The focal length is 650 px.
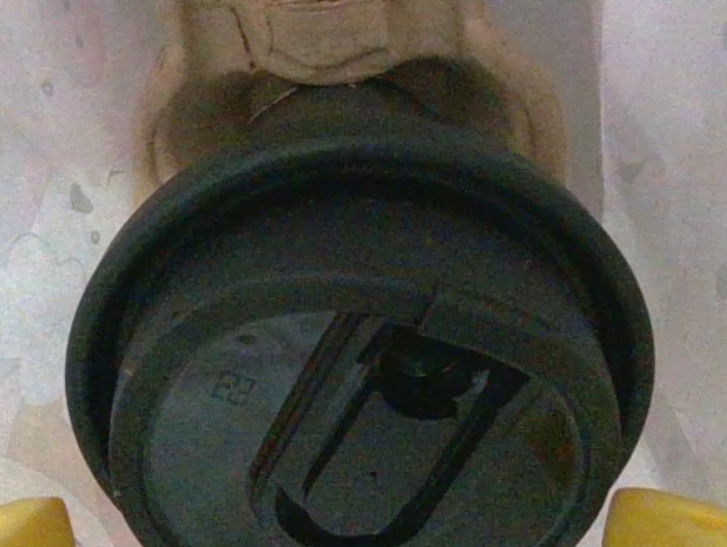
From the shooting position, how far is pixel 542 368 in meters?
0.082

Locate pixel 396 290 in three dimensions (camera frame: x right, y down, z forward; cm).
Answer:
(0.4, 0.2, 7.7)

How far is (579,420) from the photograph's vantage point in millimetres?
86

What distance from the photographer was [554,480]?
91mm

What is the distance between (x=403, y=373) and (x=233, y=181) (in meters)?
0.034

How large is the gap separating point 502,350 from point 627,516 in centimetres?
3.2

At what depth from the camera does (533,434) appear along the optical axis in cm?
8.7

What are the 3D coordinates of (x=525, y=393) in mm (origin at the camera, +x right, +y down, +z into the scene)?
(20, 15, 83)

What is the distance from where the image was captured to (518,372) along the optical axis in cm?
8.2

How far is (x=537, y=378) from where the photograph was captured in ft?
0.270

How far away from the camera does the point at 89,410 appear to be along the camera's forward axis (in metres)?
0.099

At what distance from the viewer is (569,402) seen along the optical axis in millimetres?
85

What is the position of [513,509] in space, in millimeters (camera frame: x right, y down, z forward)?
(21, 34, 94)

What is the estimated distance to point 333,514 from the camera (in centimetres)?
9.4
